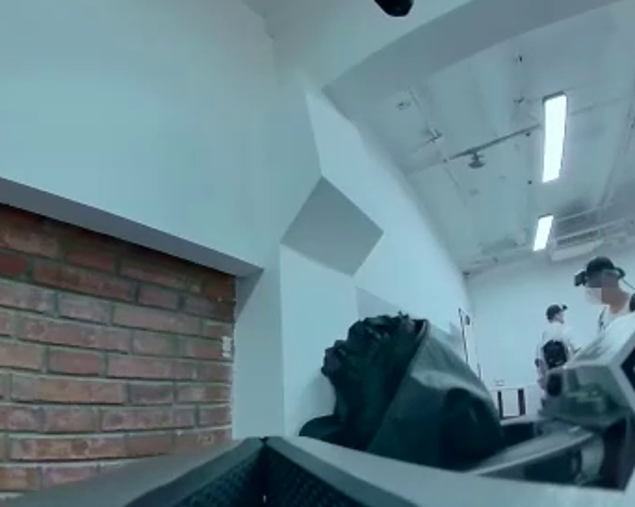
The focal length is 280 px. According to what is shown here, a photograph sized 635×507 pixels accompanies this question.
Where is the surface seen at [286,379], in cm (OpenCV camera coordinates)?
(-6.5, 30.0, 61.7)

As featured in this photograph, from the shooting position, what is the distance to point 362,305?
135.5 cm

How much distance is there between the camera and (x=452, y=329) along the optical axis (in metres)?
2.855

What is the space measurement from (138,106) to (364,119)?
210.9 cm

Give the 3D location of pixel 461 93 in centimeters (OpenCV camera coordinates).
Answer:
(122.3, -132.5, 217.0)

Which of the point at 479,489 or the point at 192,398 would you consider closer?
the point at 479,489

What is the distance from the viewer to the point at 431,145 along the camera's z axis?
8.659 ft

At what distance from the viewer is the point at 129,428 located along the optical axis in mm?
424

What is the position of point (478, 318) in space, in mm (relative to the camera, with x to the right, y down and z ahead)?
(2851, 1053, 4678)

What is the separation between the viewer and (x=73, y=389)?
1.188 ft

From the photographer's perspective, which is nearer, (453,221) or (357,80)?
(357,80)

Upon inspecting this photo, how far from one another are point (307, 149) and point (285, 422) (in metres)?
0.722

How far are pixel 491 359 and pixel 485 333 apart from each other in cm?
44.8

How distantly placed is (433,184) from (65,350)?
134.69 inches

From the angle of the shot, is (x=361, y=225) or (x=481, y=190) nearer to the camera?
(x=361, y=225)

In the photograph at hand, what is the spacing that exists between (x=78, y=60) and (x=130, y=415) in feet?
2.683

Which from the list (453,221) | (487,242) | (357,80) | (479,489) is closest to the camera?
(479,489)

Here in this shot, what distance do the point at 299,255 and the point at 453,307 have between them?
306.3 cm

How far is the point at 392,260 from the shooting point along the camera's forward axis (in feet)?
5.646

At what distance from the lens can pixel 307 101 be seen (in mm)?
863

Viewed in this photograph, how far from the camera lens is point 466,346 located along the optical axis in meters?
2.814

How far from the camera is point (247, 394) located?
2.139 feet

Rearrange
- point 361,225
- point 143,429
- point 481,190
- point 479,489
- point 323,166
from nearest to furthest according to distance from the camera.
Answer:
point 479,489 → point 143,429 → point 323,166 → point 361,225 → point 481,190
